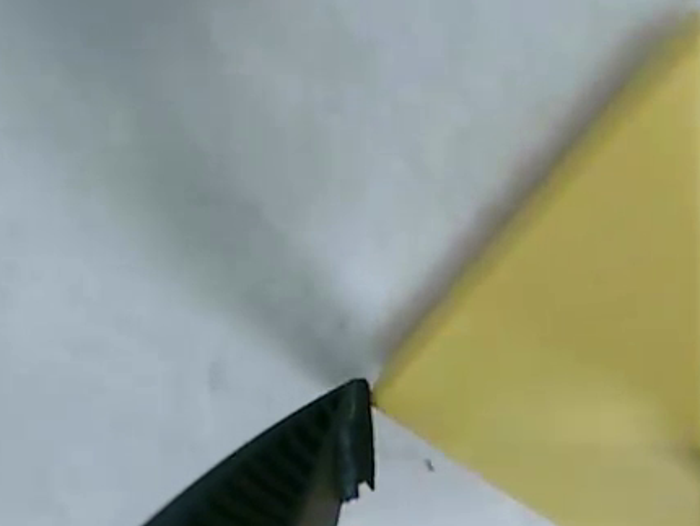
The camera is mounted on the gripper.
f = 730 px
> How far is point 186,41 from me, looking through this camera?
~0.110 m.
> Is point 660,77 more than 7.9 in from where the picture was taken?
No.
